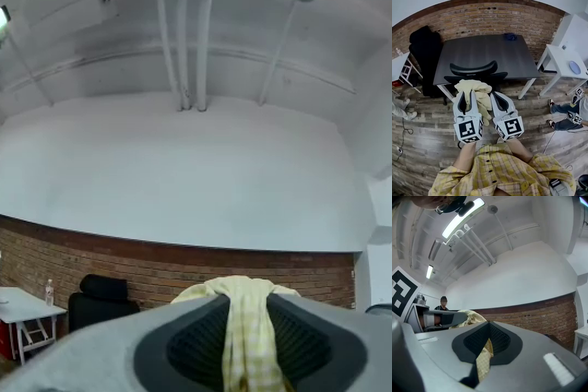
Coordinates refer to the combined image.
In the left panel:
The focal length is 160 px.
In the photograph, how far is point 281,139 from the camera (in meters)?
1.479

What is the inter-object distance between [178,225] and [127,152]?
860 mm

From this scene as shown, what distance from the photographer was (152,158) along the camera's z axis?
148.9cm

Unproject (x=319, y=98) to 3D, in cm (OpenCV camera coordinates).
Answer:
(131.8, -120.4, 143.7)

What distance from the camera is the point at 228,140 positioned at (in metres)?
1.506

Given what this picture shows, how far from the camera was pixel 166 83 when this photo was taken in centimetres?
181.1

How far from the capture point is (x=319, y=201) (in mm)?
1168

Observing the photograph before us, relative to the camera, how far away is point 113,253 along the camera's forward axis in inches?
51.69

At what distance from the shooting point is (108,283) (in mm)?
1133

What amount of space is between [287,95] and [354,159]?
3.480 ft

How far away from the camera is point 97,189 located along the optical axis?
1429 mm

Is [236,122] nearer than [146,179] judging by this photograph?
No

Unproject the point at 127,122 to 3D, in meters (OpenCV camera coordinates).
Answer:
(-0.738, -0.756, 1.725)

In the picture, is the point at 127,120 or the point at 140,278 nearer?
the point at 140,278

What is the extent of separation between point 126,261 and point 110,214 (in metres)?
0.382

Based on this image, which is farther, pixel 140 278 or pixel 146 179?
pixel 146 179

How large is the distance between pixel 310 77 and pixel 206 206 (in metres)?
1.722
